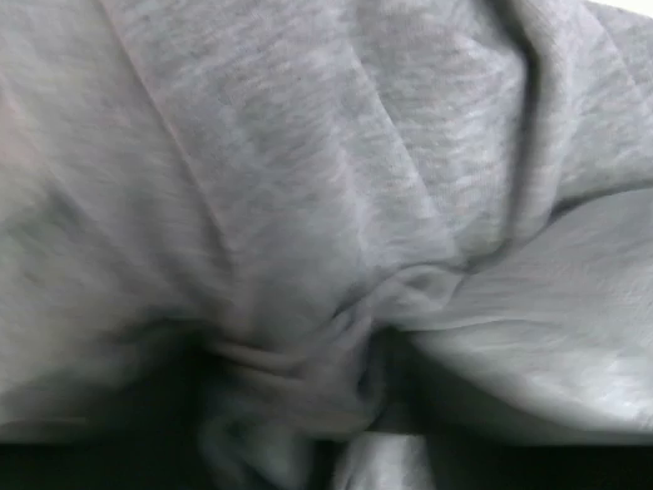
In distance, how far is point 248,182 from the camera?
4.28 inches

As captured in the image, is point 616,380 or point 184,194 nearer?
point 184,194

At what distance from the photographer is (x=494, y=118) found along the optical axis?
125 mm

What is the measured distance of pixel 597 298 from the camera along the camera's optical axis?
13.6cm

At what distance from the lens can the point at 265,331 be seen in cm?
11.7

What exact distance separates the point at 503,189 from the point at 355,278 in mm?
47

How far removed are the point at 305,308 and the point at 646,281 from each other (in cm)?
9.7

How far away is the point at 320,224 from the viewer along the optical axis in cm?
11.5

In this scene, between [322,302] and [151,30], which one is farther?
[322,302]

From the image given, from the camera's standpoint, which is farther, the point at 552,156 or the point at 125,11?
the point at 552,156

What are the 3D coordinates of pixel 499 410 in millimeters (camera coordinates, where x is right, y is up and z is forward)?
(29, -27, 81)

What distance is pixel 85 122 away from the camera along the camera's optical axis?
0.100m

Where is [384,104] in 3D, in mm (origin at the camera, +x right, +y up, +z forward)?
(13, 33, 117)

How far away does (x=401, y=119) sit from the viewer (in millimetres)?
119

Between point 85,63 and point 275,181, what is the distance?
0.044 m

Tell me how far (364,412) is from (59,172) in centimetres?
9.1

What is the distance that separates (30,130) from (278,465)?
0.322 feet

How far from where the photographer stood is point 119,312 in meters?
0.111

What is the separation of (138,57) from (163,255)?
1.61 inches

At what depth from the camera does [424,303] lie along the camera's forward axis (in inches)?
5.14

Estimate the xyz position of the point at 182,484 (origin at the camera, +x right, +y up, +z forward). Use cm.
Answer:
(-2.7, -4.5, 8.9)
